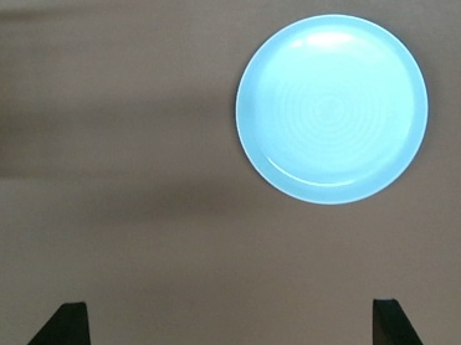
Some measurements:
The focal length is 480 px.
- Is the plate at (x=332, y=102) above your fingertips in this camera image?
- Yes.
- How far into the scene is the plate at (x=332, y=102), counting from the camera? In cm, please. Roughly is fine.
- 48 centimeters.
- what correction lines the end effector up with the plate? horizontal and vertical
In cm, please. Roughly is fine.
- 8 centimeters right; 6 centimeters up.
